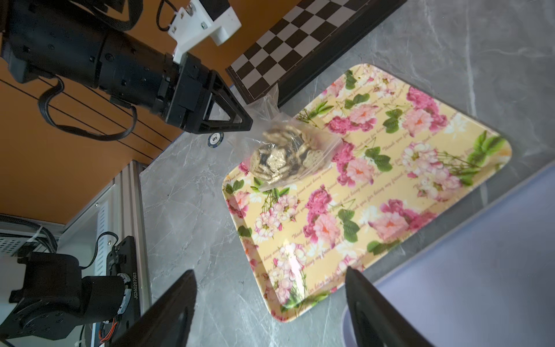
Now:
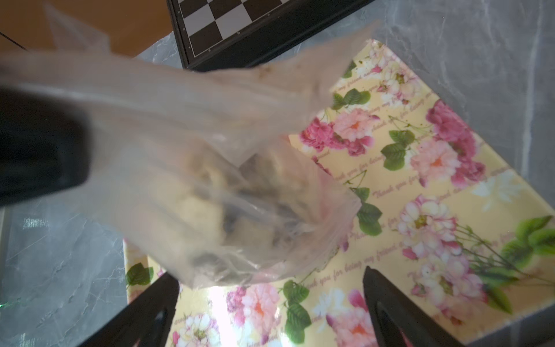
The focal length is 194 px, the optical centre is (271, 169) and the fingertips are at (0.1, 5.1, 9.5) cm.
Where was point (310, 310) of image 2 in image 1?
[357, 222]
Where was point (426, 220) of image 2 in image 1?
[418, 155]
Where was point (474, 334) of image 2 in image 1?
[454, 201]
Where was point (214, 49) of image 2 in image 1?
[265, 92]
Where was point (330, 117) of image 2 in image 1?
[346, 113]
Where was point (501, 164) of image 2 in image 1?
[453, 111]
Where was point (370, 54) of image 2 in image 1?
[364, 71]
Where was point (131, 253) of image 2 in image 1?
[236, 220]
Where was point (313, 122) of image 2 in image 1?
[336, 119]
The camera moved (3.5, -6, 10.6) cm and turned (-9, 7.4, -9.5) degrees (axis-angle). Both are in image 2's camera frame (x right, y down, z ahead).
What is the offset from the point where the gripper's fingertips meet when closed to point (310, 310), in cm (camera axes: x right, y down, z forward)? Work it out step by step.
Match in image 1: (357, 222)
Lens distortion: small
Corrected for the turn = (357, 222) rotated by (9, -7.4, 9.5) degrees = (320, 199)
Disparity in y = 199 − 310 = -111 px
Pixels from centre = 199 − 169 = 30 px
Depth = (focal length × move down − pixels from centre × move ahead) ÷ disparity = (194 × (-6) − 30 × 10.6) ÷ (-111) = (-1164 − 318) ÷ (-111) = -1482 ÷ (-111) = 13.4 cm
Right of the camera ≈ 2.7 cm
Down from the camera ≈ 9.1 cm
Offset = (right, down, depth) − fingertips = (2.7, 9.1, 13.4) − (0.1, 5.1, 9.5) = (2.6, 4.0, 3.9) cm
Would the fingertips close on that exact spot? no
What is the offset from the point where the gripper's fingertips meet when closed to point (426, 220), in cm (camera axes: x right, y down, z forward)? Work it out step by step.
Match in image 1: (418, 155)
Lens distortion: small, but non-square pixels can throw off triangulation
Depth ≈ 13.8 cm
Right of the camera ≈ 11.0 cm
Down from the camera ≈ 3.4 cm
Offset = (right, down, depth) − fingertips = (11.0, 3.4, 13.8) − (0.1, 5.1, 9.5) = (10.9, -1.7, 4.3) cm
Would the fingertips close on that exact spot? no
